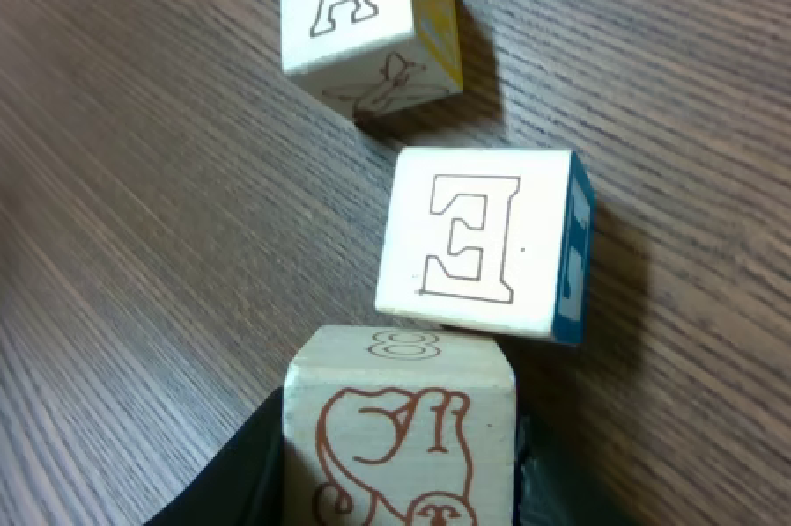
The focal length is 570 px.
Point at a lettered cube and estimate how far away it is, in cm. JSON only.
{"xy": [400, 394], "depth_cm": 7.5}
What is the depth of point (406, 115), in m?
0.139
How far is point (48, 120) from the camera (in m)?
0.202
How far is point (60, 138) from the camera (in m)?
0.197
